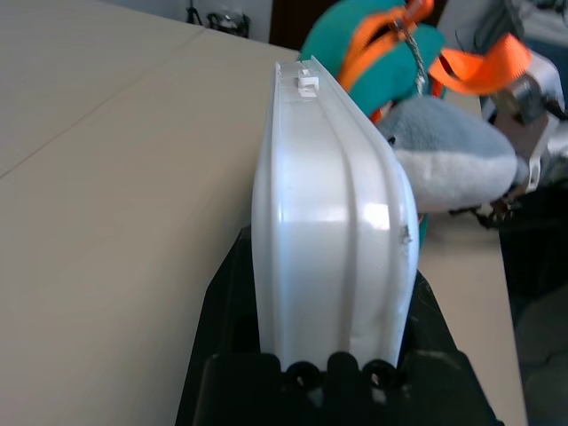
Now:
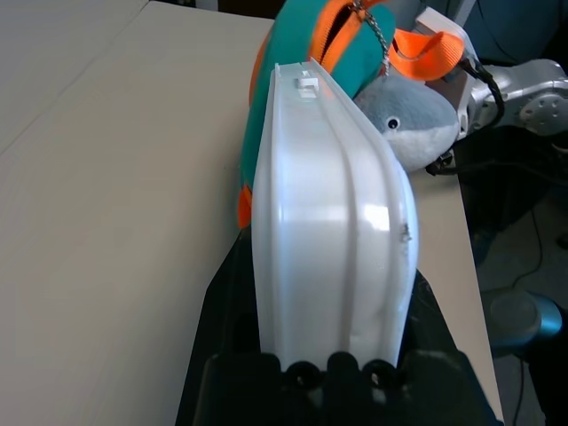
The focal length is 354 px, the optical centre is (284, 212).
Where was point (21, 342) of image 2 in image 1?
[12, 341]
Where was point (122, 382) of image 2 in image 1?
[109, 404]
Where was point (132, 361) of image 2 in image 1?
[124, 382]
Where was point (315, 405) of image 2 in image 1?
on the gripper
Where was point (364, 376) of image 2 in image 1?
on the gripper
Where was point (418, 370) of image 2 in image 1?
on the gripper
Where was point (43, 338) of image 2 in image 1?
[35, 341]
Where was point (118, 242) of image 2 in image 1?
[133, 251]
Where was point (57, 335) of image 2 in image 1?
[51, 339]
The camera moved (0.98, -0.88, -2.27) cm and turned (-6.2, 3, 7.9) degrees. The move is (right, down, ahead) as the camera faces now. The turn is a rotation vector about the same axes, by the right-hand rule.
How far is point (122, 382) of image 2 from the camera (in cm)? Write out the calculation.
Same point in image 1: (109, 404)
Lens distortion: small
With the camera's turn undone = (109, 404) rotated by (6.2, -3, -7.9) degrees = (121, 383)
Disparity in x = 121 - 122 = -1 px, too small to triangulate
Depth by eye ≈ 28.9 cm
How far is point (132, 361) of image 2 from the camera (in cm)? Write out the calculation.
Same point in image 1: (124, 382)
Lens distortion: small
With the camera's turn undone = (124, 382) rotated by (6.2, -3, -7.9) degrees = (131, 361)
Disparity in x = 131 - 132 = -1 px, too small to triangulate
Depth by eye ≈ 30.0 cm
